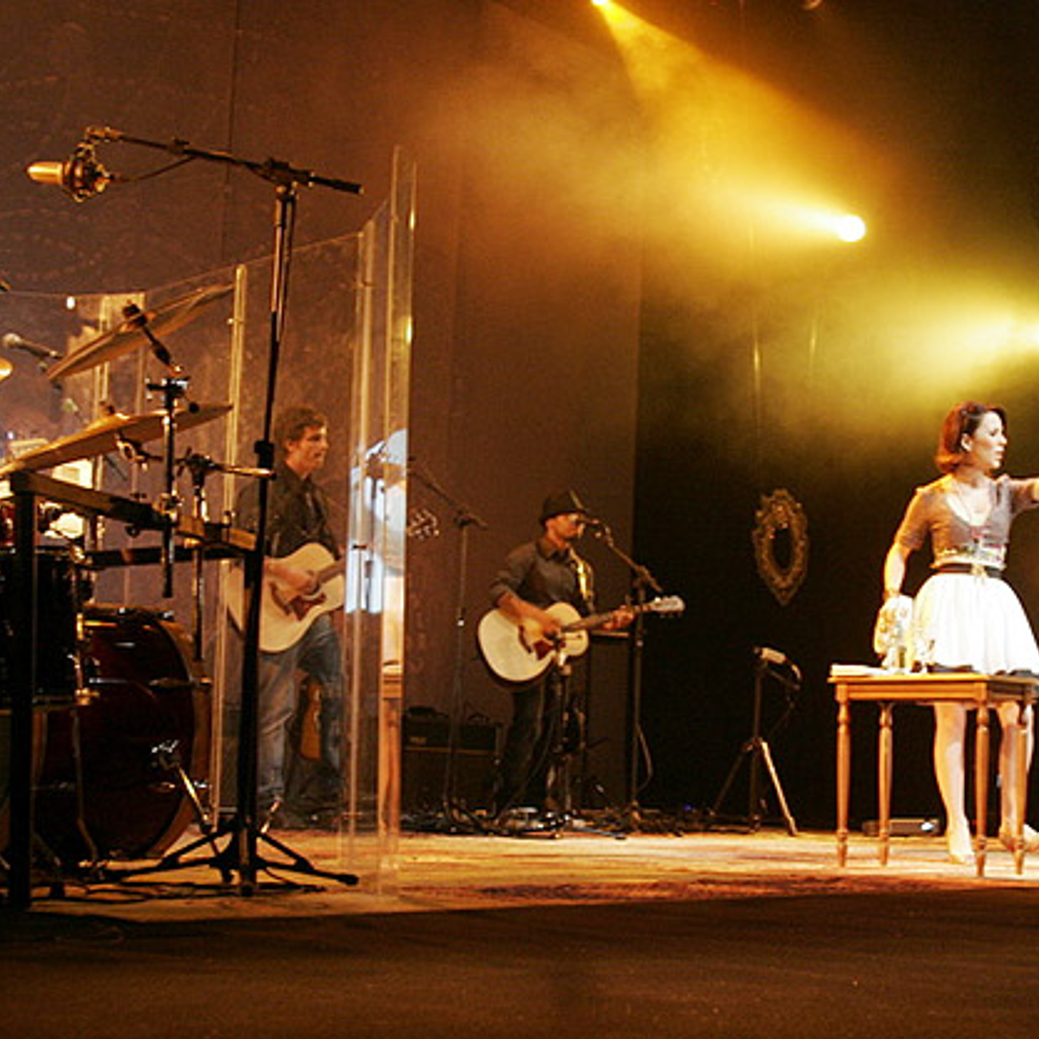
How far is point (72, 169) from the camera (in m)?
4.11
